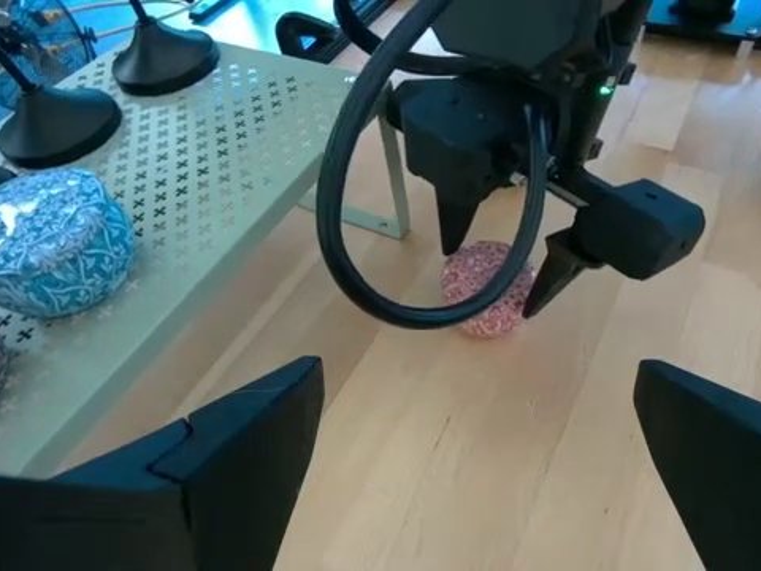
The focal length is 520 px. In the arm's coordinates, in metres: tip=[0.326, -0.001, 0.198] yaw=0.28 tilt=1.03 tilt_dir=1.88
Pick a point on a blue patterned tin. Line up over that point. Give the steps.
Blue patterned tin: pixel (38, 246)
Spot straight below the gripper: below the image
Error right in the image: about -0.163 m
Error up in the image: about 0.081 m
Image right, in the arm's axes = (cos(yaw), sin(yaw)) = (cos(0.28), sin(0.28)) = (0.961, 0.276)
Image up, in the arm's axes = (-sin(yaw), cos(yaw)) = (-0.276, 0.961)
Move = error right * image right + error up * image up = -0.163 * (0.961, 0.276) + 0.081 * (-0.276, 0.961) = (-0.179, 0.033) m
Goal = tip + move = (0.326, -0.001) + (-0.179, 0.033) = (0.147, 0.032) m
Distance to move = sqrt((-0.179)^2 + 0.033^2) = 0.182 m
Lined up already (within 0.02 m)? 0.182 >= 0.02, so no
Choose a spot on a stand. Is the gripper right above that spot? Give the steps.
Stand: pixel (168, 57)
Spot straight below the gripper: below the image
Error right in the image: about -0.178 m
Error up in the image: about 0.261 m
Image right, in the arm's axes = (cos(yaw), sin(yaw)) = (cos(0.28), sin(0.28)) = (0.961, 0.276)
Image up, in the arm's axes = (-sin(yaw), cos(yaw)) = (-0.276, 0.961)
Move = error right * image right + error up * image up = -0.178 * (0.961, 0.276) + 0.261 * (-0.276, 0.961) = (-0.243, 0.202) m
Goal = tip + move = (0.326, -0.001) + (-0.243, 0.202) = (0.083, 0.201) m
Distance to move = sqrt((-0.243)^2 + 0.202^2) = 0.316 m
Lined up (within 0.02 m)? 0.316 >= 0.02, so no
